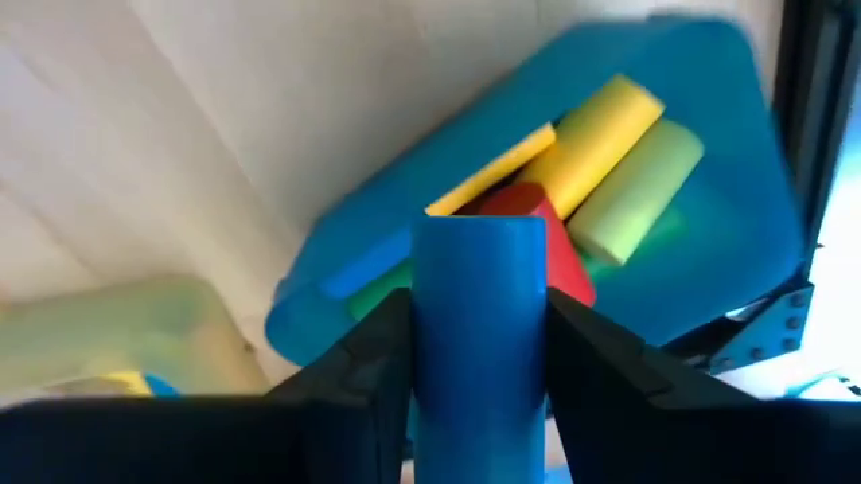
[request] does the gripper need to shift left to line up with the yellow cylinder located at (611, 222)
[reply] no
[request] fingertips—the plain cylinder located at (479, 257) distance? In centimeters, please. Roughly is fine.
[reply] 3
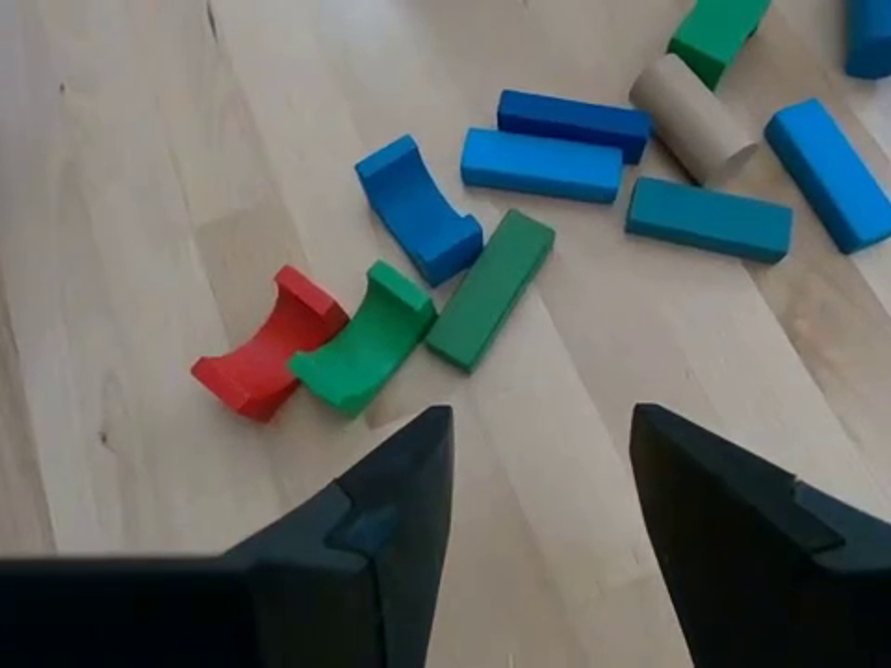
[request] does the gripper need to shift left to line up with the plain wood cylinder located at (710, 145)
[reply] no
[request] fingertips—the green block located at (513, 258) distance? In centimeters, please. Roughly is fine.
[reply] 17
